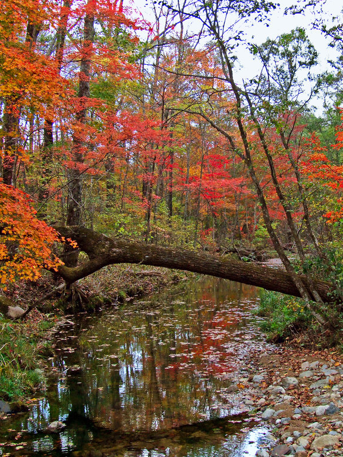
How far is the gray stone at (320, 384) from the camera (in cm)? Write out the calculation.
Opposite edges: (309, 387), (329, 382)
Real size ~ 28.7 cm
Size in pixels = sqrt((329 - 309)**2 + (387 - 382)**2) = 21 px
Focal length ~ 400 px
Distance from the camera = focal length * real size / size in pixels = 400 * 28.7 / 21 = 546.7 cm
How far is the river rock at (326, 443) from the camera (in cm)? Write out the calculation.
Opposite edges: (310, 447), (338, 437)
Real size ~ 30.1 cm
Size in pixels = sqrt((338 - 310)**2 + (447 - 437)**2) = 30 px
Distance from the camera = focal length * real size / size in pixels = 400 * 30.1 / 30 = 401.3 cm
